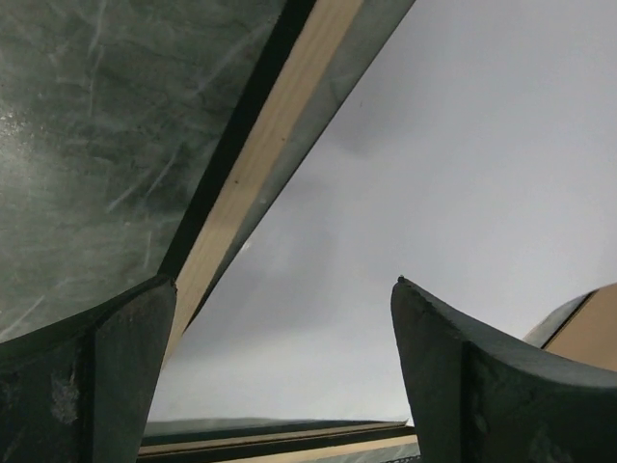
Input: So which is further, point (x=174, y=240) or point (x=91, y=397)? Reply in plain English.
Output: I think point (x=174, y=240).
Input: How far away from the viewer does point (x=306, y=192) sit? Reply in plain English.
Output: 0.20 m.
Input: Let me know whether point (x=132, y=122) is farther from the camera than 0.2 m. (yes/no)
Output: no
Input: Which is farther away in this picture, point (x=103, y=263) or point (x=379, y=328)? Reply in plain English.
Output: Point (x=379, y=328) is the farther one.
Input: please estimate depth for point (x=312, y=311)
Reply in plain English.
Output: It's roughly 0.25 m from the lens.
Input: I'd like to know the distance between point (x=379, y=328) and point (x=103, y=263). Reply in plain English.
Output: Best guess: 0.19 m.
